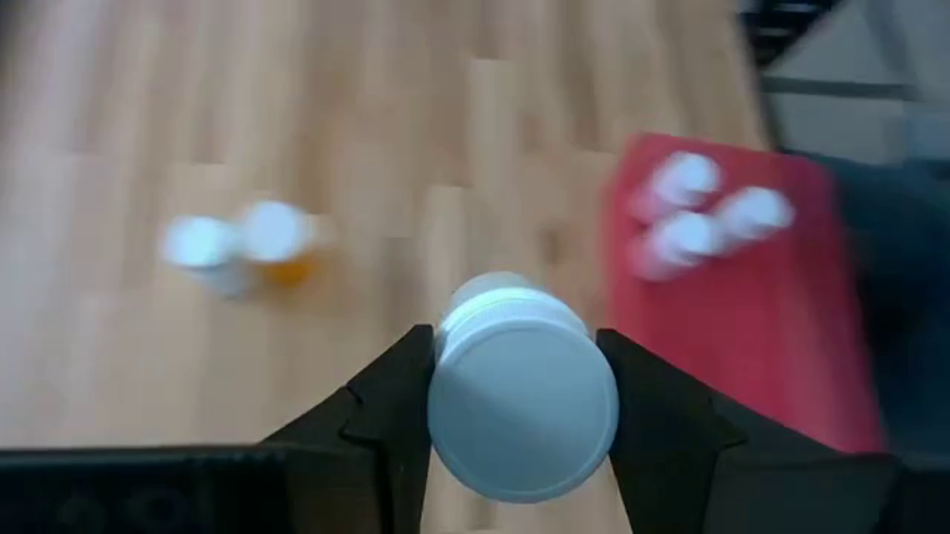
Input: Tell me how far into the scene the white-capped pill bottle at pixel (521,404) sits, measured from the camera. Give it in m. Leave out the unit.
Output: 0.088
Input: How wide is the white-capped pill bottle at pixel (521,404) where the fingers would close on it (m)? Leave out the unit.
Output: 0.035
